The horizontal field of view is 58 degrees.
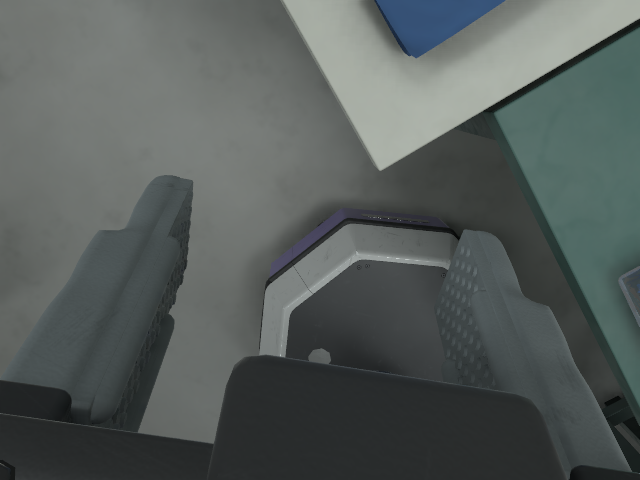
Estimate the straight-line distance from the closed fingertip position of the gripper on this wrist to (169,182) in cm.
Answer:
4.4

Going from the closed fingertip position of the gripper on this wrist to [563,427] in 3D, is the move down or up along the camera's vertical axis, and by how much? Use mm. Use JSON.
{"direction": "down", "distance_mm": 30}

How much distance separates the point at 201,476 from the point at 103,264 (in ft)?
0.19

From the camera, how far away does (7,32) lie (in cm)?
116.9

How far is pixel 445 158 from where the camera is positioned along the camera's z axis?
126.9cm

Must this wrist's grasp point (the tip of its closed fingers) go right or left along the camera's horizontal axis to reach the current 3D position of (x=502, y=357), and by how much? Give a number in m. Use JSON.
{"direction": "right", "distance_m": 0.035}

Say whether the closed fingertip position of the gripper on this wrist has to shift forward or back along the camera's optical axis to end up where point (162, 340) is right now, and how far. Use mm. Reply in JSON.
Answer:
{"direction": "back", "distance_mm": 28}

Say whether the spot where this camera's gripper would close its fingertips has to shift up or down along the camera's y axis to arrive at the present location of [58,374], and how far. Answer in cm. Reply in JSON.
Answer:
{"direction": "down", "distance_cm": 1.8}

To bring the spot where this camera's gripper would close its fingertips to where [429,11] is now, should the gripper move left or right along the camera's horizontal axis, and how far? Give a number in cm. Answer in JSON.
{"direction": "right", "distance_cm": 7.5}

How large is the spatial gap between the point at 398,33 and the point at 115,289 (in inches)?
13.83

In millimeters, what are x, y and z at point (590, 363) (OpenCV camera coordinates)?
(661, 302, 1411)

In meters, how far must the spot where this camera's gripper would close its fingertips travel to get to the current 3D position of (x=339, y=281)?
0.91

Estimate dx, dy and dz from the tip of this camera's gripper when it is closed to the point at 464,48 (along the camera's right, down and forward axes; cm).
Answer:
(11.0, -14.9, 28.4)

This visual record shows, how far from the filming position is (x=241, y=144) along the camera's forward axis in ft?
4.08

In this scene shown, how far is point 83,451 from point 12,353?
1474mm

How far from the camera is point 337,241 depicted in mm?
1096

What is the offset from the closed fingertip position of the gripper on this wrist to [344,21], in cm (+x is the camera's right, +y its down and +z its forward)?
(1.8, -16.6, 27.6)

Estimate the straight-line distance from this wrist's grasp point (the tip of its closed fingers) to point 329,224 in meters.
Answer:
1.02

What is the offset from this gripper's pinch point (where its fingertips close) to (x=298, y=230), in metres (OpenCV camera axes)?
(-0.049, -0.023, 1.139)

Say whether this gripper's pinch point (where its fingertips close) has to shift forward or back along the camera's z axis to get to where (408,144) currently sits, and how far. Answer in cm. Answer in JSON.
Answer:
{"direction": "forward", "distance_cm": 30.1}
